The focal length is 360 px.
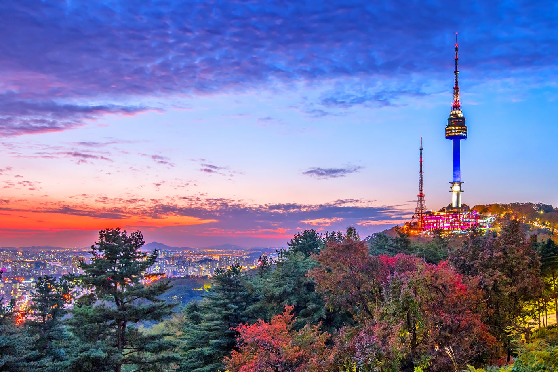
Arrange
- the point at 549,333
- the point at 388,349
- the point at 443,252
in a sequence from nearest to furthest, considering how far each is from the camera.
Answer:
the point at 388,349 → the point at 549,333 → the point at 443,252

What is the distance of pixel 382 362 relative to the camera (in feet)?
31.9

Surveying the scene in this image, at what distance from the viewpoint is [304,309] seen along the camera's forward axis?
2438 cm

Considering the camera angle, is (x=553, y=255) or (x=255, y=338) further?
(x=553, y=255)

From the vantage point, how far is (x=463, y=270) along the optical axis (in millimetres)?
20954

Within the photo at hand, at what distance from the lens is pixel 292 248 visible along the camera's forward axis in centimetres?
4226

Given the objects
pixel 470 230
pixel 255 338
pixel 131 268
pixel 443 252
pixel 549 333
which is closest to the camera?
pixel 255 338

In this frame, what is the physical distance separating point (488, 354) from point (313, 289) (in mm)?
13276

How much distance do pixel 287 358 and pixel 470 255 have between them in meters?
14.0

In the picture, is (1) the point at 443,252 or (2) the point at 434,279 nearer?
(2) the point at 434,279

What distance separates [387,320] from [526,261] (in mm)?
11398

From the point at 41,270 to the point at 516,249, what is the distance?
192 feet

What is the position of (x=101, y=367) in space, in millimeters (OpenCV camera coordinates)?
(-7610, 7800, 15272)

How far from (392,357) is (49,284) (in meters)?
21.6

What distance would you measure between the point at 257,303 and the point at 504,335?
14398mm

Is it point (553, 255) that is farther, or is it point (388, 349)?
point (553, 255)

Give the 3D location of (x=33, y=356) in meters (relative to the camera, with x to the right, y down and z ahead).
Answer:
(-10.49, 7.28, 15.23)

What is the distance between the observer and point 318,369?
11.4 m

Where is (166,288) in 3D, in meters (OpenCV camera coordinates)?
(-5.53, 5.07, 17.61)

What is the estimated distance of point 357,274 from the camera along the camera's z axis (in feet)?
63.7

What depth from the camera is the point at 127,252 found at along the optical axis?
16.8 meters

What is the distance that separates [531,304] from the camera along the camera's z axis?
79.1 ft

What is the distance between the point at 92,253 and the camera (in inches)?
646
